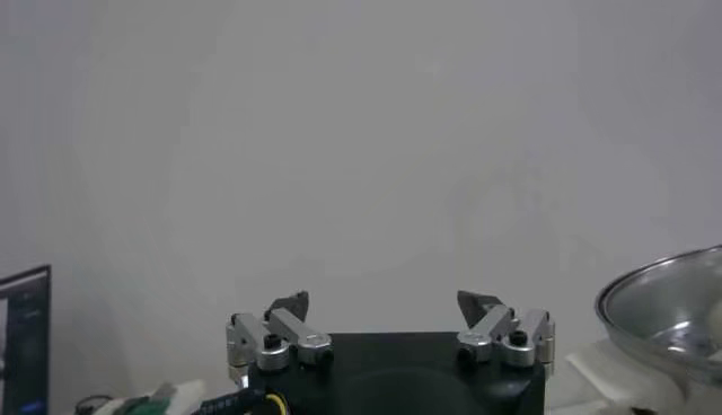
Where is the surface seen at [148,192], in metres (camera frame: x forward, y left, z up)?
(0.706, 0.415, 0.036)

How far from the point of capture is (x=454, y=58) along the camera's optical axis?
23.55 inches

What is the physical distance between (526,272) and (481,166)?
18.2 centimetres

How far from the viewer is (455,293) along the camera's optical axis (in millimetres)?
604

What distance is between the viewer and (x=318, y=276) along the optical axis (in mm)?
646

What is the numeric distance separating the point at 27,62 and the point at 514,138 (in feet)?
3.057

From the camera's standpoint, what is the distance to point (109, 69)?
70.6 cm

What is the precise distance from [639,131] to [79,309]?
3.462 ft

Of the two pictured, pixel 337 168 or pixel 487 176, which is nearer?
pixel 487 176

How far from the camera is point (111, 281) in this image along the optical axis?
0.726 m

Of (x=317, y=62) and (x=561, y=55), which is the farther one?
(x=317, y=62)

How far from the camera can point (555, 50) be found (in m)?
0.570

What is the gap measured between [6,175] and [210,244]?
48.1cm

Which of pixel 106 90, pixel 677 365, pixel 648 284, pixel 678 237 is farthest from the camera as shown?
pixel 106 90

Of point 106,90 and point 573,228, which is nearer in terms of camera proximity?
point 573,228

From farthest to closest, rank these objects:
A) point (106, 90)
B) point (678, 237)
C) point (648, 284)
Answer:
1. point (106, 90)
2. point (678, 237)
3. point (648, 284)

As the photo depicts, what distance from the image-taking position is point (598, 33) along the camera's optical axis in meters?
0.559

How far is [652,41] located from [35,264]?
118.5 centimetres

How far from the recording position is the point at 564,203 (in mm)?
571

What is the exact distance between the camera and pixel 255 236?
668mm

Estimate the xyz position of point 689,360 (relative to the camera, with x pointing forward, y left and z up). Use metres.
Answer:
(0.238, -0.211, -0.097)

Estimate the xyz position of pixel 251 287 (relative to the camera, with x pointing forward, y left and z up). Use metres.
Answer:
(0.670, 0.206, -0.137)

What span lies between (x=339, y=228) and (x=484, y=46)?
14.90 inches
